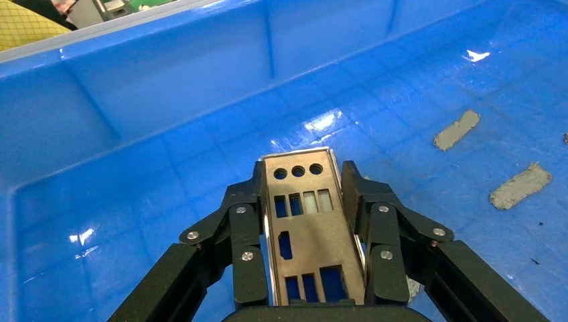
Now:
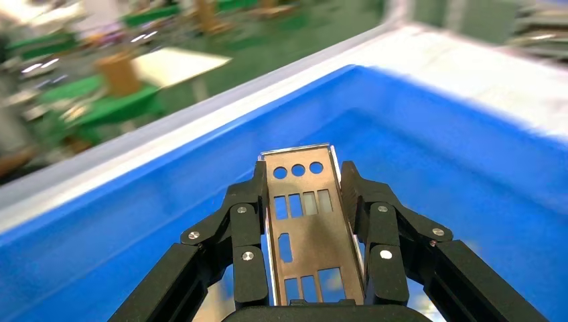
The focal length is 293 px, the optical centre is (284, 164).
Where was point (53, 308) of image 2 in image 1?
[132, 161]
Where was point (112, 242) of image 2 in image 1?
[197, 99]
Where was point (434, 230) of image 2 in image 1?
on the gripper
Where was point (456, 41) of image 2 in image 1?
out of view
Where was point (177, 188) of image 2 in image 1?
[281, 43]
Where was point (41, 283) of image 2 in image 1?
[119, 129]
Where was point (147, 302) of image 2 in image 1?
on the gripper
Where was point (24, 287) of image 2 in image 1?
[102, 128]
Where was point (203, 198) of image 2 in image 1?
[307, 71]
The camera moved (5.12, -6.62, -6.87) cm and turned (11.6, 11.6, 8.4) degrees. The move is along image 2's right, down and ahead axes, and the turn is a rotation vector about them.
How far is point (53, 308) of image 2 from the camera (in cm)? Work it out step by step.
Match in image 1: (132, 161)
Lens distortion: small
Without the rotation = (132, 161) rotated by (-11.6, -11.6, -8.4) degrees = (47, 256)
Disparity in y = 256 - 308 = -52 px
Pixels from centre = 256 - 164 = 92 px
Depth = (focal length * move down - pixels from centre * move ahead) / disparity = (293 * (-6.62) - 92 * (-6.87)) / (-52) = (-1939.66 - (-632.04)) / (-52) = -1307.62 / (-52) = 25.1 cm
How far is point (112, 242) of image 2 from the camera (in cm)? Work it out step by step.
Match in image 1: (197, 99)
Lens distortion: small
Without the rotation = (197, 99) rotated by (-11.6, -11.6, -8.4) degrees = (125, 175)
Disparity in y = 175 - 242 = -67 px
Pixels from centre = 175 - 164 = 11 px
Depth = (focal length * move down - pixels from centre * move ahead) / disparity = (293 * (-6.62) - 11 * (-6.87)) / (-67) = (-1939.66 - (-75.57)) / (-67) = -1864.09 / (-67) = 27.8 cm
